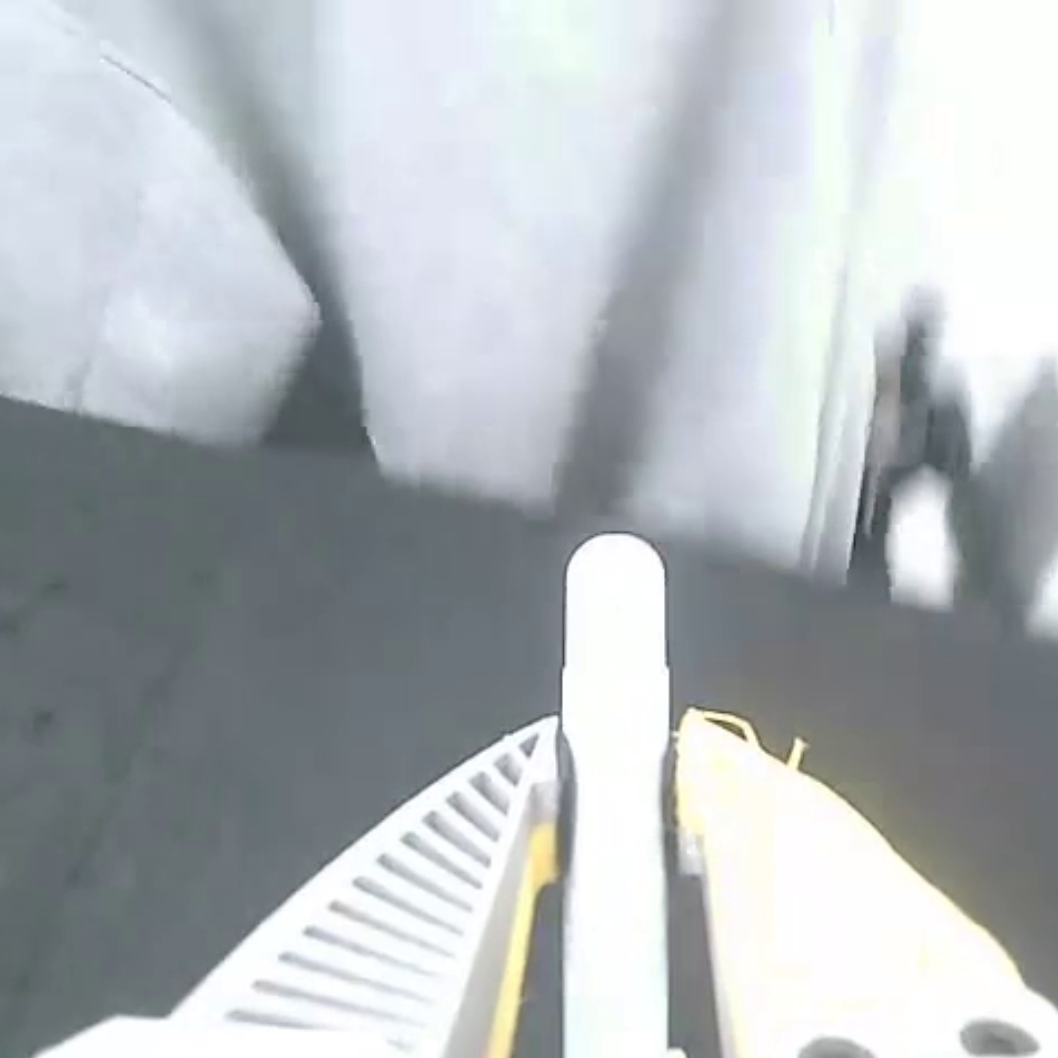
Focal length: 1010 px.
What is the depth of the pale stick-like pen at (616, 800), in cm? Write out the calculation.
Physical size ≈ 1.1 cm
Edges: (574, 800), (661, 800)
Apparent size = 661 − 574 = 87 px
Depth = focal length × physical size ÷ apparent size = 1010 × 1.1 ÷ 87 = 12.8 cm
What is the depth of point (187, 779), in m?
0.290
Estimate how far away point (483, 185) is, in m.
0.493
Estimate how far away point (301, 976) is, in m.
0.082
